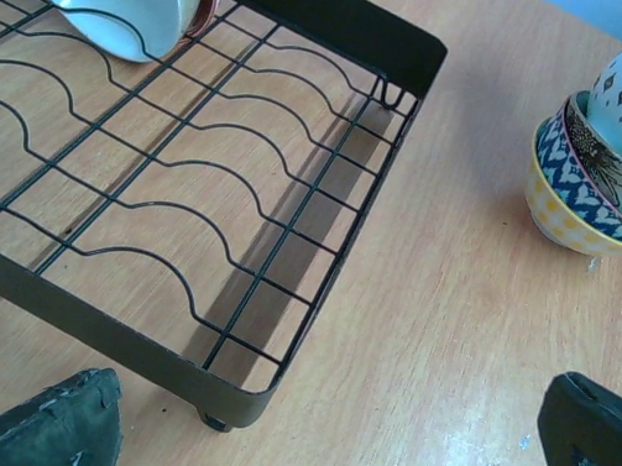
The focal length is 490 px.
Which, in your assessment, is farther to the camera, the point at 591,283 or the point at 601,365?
the point at 591,283

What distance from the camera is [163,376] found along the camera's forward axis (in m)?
0.196

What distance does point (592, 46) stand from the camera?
1.801 feet

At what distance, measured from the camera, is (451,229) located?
339 millimetres

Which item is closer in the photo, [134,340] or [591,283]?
[134,340]

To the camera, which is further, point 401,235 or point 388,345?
point 401,235

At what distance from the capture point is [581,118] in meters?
0.290

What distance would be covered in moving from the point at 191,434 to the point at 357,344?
10.0 centimetres

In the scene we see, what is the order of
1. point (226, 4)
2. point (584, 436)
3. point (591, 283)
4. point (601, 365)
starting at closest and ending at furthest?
point (584, 436), point (601, 365), point (591, 283), point (226, 4)

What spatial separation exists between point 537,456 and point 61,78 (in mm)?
374

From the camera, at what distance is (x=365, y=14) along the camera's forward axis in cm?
34.9

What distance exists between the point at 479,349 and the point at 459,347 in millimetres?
14

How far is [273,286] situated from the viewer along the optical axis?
0.910ft

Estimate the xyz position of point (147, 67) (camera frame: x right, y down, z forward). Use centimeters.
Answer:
(-11.6, -11.8, 34.6)

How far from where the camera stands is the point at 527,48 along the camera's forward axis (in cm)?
50.3

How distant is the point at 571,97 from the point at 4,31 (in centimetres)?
37.3

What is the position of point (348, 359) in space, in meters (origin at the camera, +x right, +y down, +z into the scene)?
(0.021, 0.070, 0.268)

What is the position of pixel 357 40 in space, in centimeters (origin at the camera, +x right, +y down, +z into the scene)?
(3.6, -14.7, 36.5)

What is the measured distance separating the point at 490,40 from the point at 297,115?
0.870 feet

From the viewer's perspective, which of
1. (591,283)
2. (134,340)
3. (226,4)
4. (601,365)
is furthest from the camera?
(226,4)

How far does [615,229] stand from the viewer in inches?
11.46

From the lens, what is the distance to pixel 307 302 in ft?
0.889

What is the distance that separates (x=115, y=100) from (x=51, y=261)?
0.458ft
